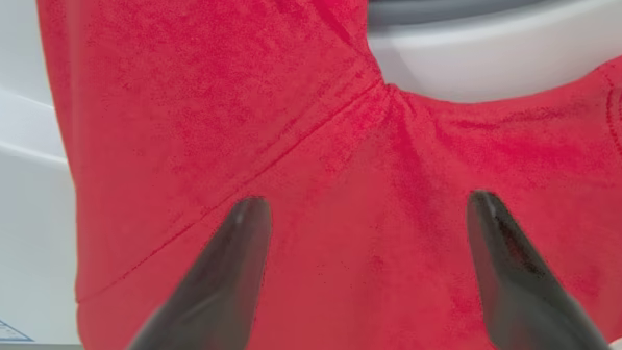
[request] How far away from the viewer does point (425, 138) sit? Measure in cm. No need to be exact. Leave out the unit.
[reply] 15
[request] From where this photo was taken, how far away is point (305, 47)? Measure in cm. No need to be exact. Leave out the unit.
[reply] 13
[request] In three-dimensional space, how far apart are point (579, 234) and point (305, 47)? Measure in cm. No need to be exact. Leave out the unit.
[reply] 12
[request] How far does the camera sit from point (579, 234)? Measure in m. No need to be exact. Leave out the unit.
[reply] 0.17
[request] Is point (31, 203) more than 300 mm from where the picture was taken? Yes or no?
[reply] no
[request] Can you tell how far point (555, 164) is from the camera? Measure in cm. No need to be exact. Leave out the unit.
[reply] 16
